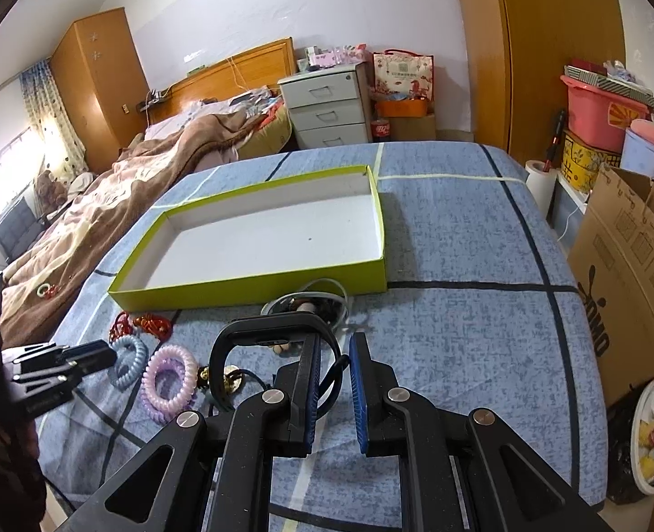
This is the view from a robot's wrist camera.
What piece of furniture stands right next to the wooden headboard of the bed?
A pale grey set of drawers stands next to the headboard.

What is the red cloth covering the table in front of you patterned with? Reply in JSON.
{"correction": "the cloth is blue, not red", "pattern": "dark and pale lines"}

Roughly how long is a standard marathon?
About 42.2 kilometres

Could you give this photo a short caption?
A robot gripper reaches over a cloth-covered table in a cluttered bedroom.

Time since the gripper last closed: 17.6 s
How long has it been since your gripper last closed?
It has been 17.6 seconds since the gripper last closed.

How far away from the viewer does the point at (225,106) sit? Measure in millimeters. Roughly is fine. Leave out the unit.
1437

